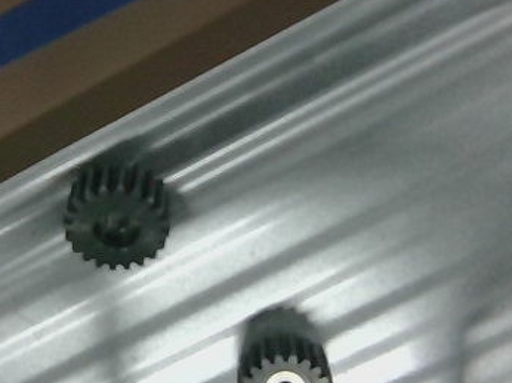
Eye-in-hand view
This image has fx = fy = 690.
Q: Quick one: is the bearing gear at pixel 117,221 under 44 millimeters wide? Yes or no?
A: Yes.
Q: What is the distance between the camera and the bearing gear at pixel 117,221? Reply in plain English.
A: The bearing gear at pixel 117,221 sits about 149 millimeters away.
